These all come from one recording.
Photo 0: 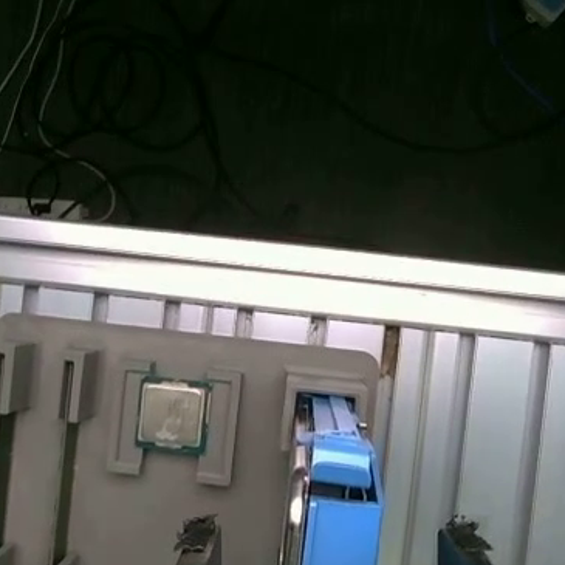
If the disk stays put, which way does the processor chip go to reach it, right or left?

Right

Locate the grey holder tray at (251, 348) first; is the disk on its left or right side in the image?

Right

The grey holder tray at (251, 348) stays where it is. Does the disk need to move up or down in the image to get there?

Up

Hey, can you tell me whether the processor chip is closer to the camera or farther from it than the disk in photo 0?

Farther

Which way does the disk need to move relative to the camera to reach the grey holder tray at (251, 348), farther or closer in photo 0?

Farther

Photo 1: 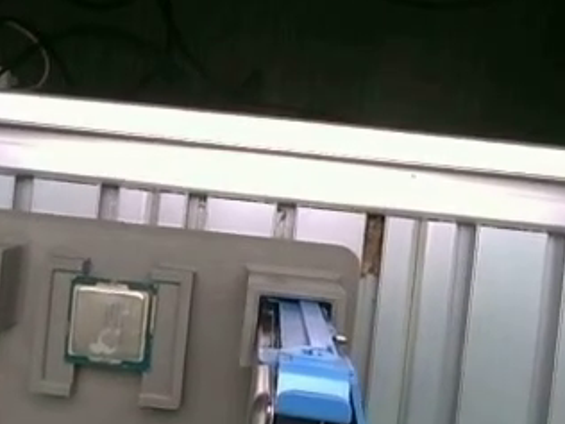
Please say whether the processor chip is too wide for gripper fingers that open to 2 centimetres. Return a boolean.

True

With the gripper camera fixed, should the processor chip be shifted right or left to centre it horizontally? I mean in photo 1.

Right

